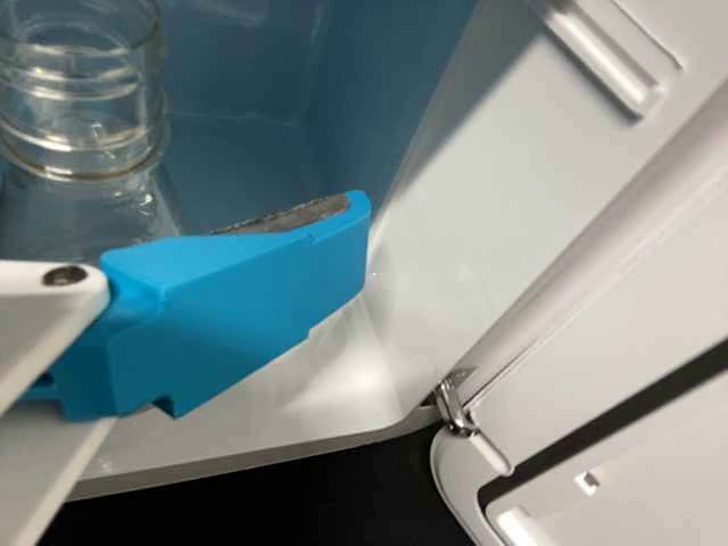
Query: Which has more distance from the camera: point (341,371) or point (648,477)?
Result: Point (341,371).
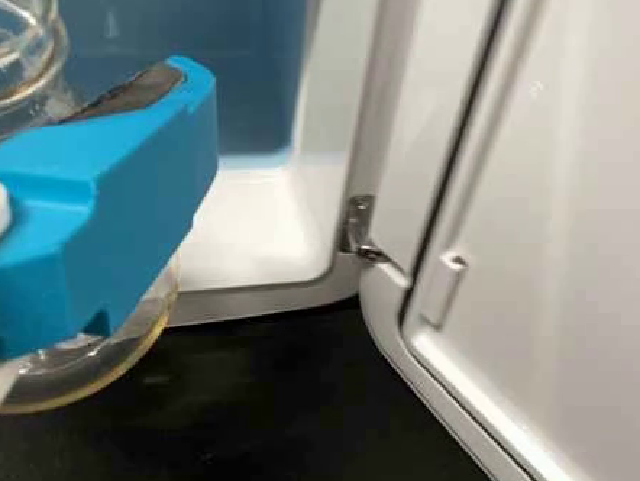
Query: Which has more distance from the camera: point (332,261) or point (390,105)?
Result: Point (332,261).
